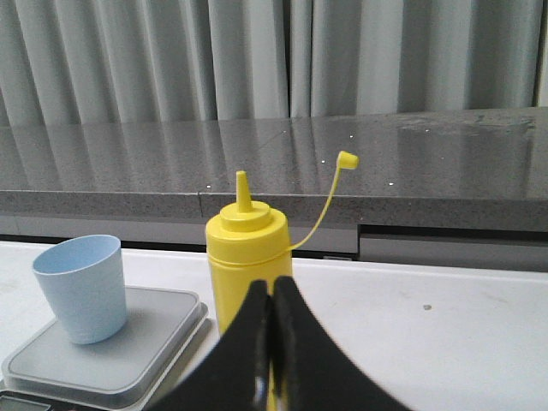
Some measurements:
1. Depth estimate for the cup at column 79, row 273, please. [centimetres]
I'd estimate 36.4 centimetres.
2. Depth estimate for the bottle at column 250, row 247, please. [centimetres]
I'd estimate 28.9 centimetres.
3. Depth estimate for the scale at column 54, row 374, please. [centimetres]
I'd estimate 37.2 centimetres.
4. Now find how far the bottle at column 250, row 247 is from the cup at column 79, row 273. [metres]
The distance is about 0.171 metres.
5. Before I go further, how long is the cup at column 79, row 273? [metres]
It's 0.102 metres long.
